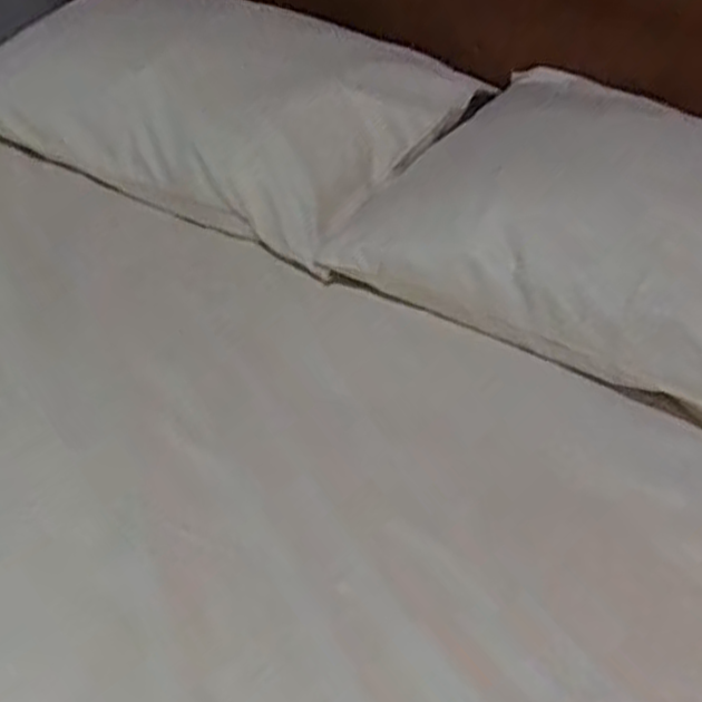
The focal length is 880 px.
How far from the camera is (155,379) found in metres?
0.870

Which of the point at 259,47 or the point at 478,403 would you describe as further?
the point at 259,47

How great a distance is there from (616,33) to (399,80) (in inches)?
12.23

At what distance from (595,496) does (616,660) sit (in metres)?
0.137

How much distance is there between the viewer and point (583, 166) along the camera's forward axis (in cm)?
89.1

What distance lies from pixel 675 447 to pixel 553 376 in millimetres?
124

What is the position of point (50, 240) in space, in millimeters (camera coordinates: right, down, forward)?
(-351, -129, 1026)

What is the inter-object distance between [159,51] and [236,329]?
0.418m

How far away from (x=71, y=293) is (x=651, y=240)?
60.6cm

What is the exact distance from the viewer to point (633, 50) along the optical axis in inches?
45.38

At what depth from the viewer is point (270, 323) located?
0.908m

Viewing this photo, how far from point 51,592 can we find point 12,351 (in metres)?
0.307

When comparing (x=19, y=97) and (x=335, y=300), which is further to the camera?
(x=19, y=97)

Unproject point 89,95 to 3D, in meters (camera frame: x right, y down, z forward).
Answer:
(-0.338, -0.331, 1.137)

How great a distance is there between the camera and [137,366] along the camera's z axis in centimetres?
88.9

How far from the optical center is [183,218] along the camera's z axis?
3.421ft

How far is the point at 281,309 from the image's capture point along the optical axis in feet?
3.027

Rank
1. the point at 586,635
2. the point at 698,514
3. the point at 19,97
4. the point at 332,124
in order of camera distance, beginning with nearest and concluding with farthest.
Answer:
1. the point at 586,635
2. the point at 698,514
3. the point at 332,124
4. the point at 19,97

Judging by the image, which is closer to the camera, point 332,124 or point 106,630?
point 106,630

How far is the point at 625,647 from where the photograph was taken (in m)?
0.650

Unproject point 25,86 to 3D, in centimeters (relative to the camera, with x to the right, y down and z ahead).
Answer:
(-43.9, -35.6, 118.1)

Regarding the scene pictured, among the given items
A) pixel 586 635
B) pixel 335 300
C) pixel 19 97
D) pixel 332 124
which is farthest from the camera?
pixel 19 97

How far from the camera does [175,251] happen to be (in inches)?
39.85
